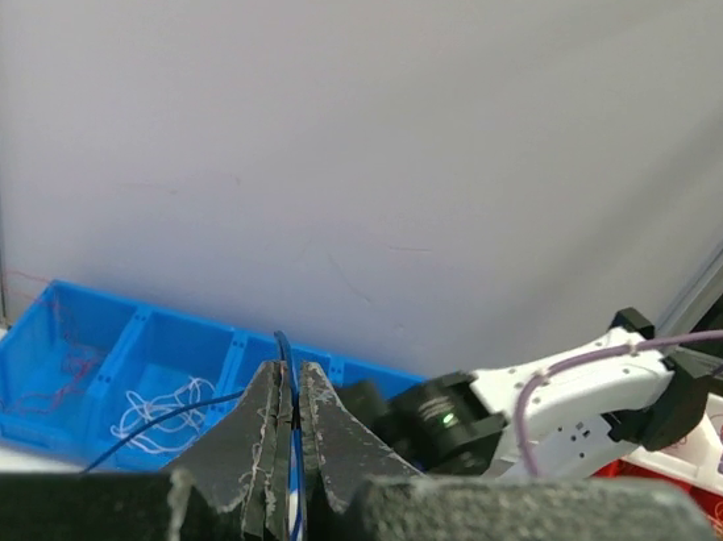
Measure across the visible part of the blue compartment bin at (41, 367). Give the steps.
Actual size ≈ 25.4 cm
Opposite edges: (18, 446), (77, 286)
Apparent size = √((77 - 18)² + (446 - 286)²) = 171 px
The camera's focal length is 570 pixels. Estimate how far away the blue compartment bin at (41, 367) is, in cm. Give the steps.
Depth = focal length · actual size / apparent size = 570 · 25.4 / 171 = 84.7 cm
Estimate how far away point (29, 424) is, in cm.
73.0
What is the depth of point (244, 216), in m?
0.821
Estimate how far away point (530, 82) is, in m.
0.667
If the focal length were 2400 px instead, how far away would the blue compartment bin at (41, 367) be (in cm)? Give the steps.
Depth = focal length · actual size / apparent size = 2400 · 25.4 / 171 = 356.5 cm
